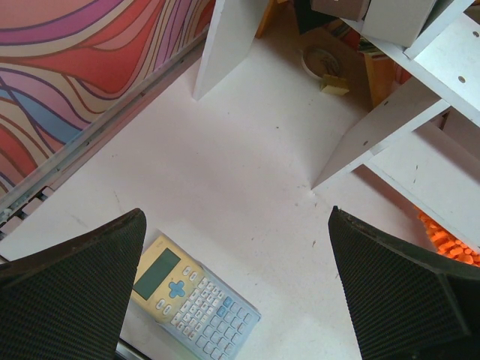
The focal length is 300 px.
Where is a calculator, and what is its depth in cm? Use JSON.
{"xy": [187, 299], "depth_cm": 34.1}
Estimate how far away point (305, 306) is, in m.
0.397
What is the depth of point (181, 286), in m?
0.344
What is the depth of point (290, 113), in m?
0.527
